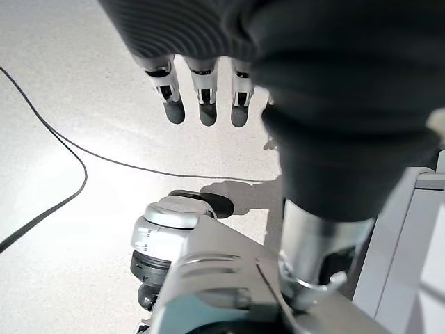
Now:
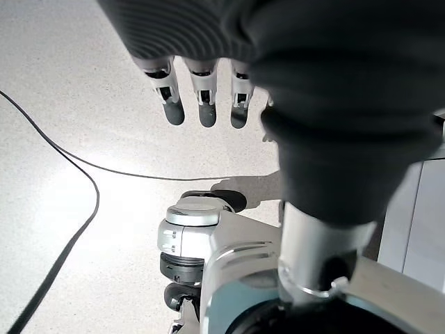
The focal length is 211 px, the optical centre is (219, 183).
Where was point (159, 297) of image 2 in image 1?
[132, 294]
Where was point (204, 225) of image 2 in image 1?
[180, 228]
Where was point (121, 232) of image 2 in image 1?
[103, 222]
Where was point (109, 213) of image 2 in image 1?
[93, 202]
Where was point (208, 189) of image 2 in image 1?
[198, 191]
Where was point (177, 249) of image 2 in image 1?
[150, 249]
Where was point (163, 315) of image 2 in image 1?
[134, 313]
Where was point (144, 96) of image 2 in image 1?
[144, 89]
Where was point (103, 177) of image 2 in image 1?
[94, 163]
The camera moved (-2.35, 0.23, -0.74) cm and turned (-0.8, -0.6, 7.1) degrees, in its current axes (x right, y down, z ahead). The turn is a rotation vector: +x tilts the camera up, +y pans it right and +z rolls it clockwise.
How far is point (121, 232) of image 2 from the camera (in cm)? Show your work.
In image 1: (103, 222)
Lens distortion: small
With the camera's turn undone = (103, 222) rotated by (0.8, 0.6, -7.1) degrees = (112, 233)
Parallax in x = 112 - 121 = -9 px, too small to triangulate
Depth by eye: about 60.7 cm
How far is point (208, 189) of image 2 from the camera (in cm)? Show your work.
In image 1: (198, 191)
Lens distortion: small
With the camera's turn undone = (198, 191) rotated by (0.8, 0.6, -7.1) degrees = (201, 190)
Parallax in x = 201 - 208 = -7 px, too small to triangulate
Depth by eye: about 62.9 cm
